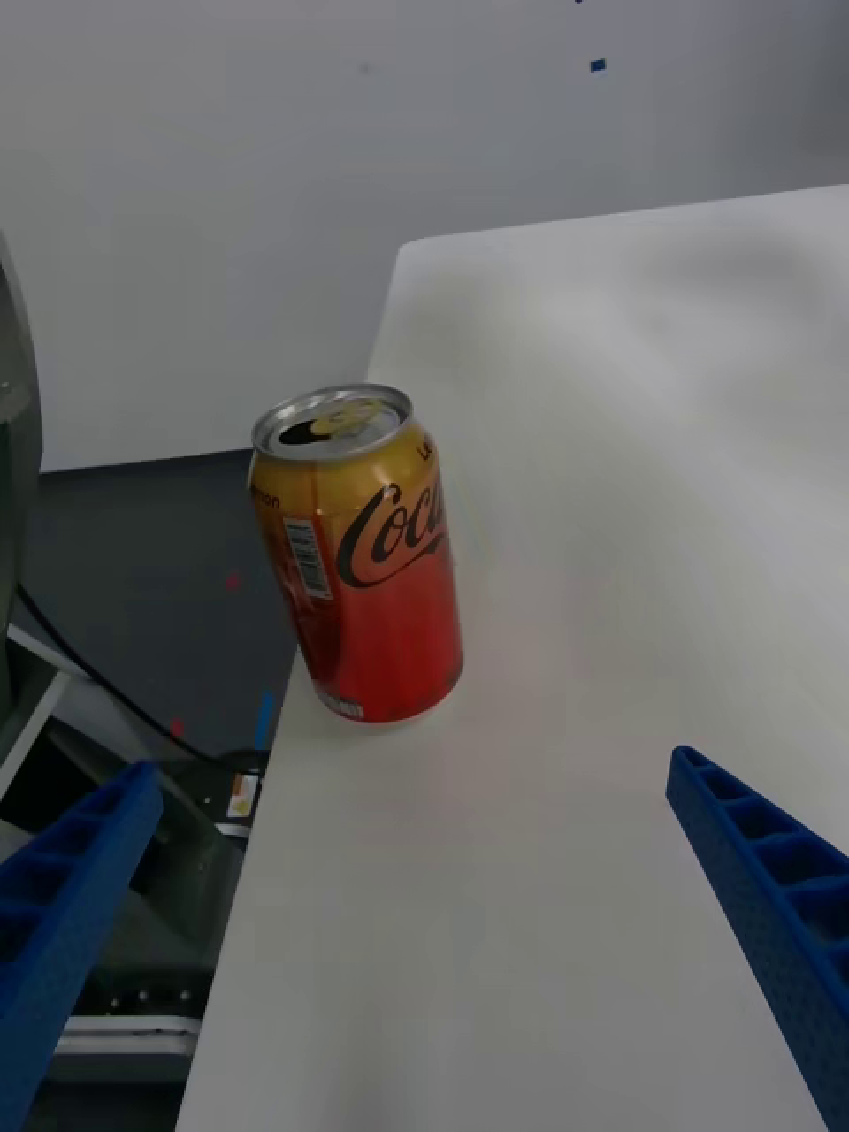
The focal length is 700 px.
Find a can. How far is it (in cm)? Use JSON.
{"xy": [352, 513], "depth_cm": 22.5}
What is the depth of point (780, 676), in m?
0.28
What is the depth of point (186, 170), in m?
1.68
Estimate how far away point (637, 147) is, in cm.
154.1
